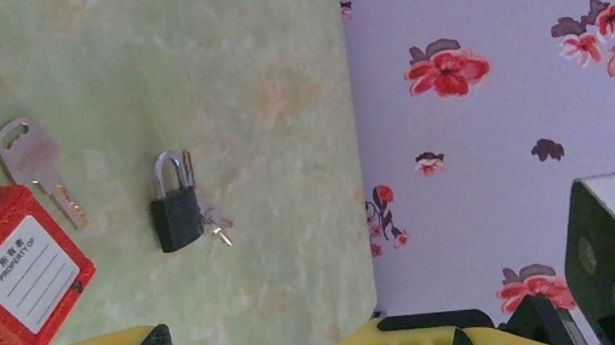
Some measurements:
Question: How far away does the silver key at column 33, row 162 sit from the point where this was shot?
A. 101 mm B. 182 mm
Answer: B.

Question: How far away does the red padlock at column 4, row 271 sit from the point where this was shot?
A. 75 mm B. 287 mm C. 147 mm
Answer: C.

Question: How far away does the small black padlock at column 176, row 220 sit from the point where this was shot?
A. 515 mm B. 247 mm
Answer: B.

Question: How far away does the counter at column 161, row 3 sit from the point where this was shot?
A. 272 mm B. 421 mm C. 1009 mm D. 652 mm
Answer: A.

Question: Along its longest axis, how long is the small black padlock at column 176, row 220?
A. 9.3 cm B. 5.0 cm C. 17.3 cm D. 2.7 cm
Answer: B.

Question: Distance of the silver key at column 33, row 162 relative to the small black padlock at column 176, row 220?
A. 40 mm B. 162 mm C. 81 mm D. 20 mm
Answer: C.

